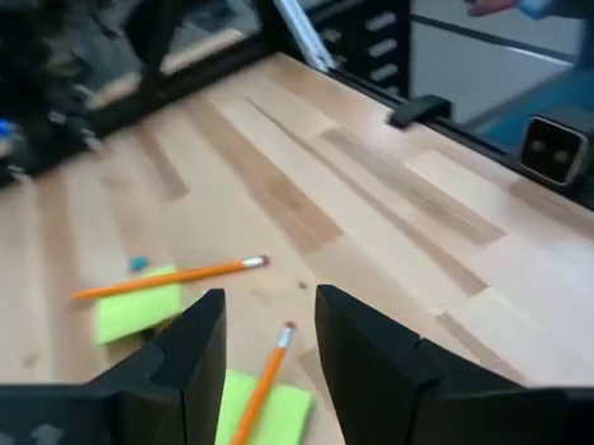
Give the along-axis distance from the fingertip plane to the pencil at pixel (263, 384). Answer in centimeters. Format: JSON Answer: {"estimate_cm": 11.3}
